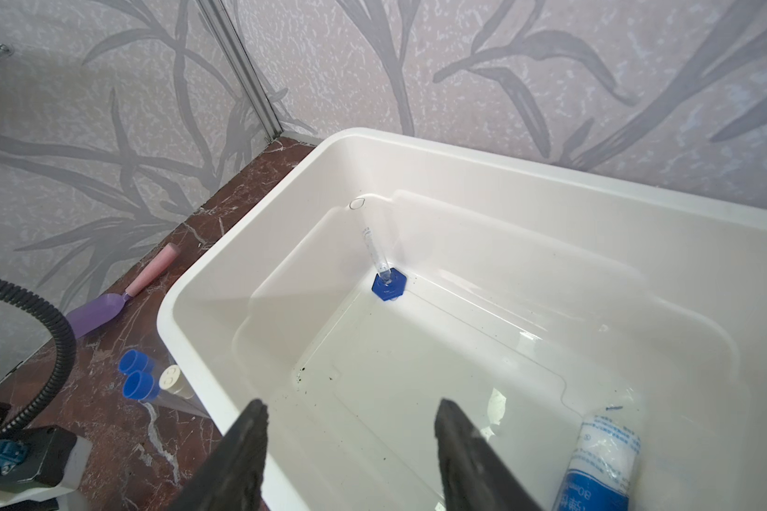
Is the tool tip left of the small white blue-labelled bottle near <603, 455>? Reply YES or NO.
YES
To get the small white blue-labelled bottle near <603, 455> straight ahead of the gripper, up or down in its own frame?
In the end effector's frame, pointing straight at the small white blue-labelled bottle near <603, 455> requires the gripper to move down.
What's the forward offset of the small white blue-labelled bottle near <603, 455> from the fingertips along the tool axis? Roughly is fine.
The small white blue-labelled bottle near <603, 455> is 0.07 m ahead.
